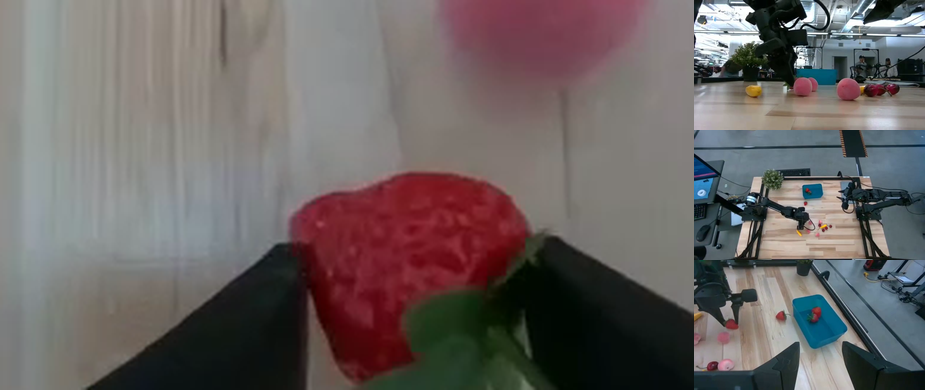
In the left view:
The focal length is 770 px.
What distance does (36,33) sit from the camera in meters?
0.123

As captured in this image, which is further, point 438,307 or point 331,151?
point 331,151

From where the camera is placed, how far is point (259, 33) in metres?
0.122

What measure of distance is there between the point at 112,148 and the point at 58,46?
19 millimetres

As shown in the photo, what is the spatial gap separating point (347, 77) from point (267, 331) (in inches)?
2.16

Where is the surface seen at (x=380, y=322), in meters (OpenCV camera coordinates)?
(0.004, 0.015, 0.096)

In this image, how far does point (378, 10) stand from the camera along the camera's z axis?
122mm

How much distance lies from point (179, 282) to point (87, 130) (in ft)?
0.094

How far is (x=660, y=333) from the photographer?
7.5cm

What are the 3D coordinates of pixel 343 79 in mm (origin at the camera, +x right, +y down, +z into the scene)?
(-1, -18, 122)

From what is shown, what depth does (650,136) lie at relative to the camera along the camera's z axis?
12.0 cm

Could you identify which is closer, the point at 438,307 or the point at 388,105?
the point at 438,307

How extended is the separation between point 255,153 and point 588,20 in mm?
54

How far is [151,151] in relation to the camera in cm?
12.2

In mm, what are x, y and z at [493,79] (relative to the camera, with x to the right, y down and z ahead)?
(23, -18, 121)

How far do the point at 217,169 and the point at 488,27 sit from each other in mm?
48

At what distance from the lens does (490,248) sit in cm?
9.8

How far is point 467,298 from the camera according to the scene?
0.316ft

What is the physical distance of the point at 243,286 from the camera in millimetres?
90

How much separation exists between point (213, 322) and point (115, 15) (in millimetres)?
65
